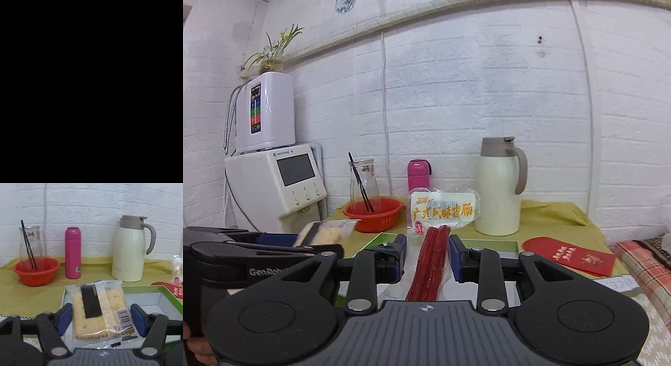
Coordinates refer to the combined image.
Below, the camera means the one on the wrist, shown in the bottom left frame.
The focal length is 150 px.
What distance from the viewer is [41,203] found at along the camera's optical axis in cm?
57.4

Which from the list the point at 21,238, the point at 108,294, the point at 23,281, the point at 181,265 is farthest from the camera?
the point at 23,281

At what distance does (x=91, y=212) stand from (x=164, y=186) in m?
0.368

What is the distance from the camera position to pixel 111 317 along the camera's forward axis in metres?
0.133

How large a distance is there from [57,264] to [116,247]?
0.805 feet

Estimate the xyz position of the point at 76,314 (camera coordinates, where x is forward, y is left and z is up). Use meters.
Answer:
(0.137, 0.014, -0.037)

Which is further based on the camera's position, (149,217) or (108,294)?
(149,217)

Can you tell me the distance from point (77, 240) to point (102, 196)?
22.2 cm

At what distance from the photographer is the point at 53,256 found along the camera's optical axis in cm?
66.6

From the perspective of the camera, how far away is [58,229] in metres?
0.625

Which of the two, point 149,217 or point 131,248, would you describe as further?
point 149,217

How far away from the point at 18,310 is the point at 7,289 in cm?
14.0

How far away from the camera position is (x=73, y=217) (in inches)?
24.09

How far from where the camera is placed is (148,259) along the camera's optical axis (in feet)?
2.298

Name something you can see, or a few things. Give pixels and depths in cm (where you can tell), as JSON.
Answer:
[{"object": "cream thermos jug", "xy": [130, 251], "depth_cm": 56.3}, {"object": "red bowl", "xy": [36, 270]}, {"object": "pink bottle", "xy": [73, 252], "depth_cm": 57.8}, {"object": "open green box", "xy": [172, 297], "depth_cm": 36.3}]

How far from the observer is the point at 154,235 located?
510 millimetres

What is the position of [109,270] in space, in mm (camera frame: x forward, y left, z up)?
(686, -80, 20)

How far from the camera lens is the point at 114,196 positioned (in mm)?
588
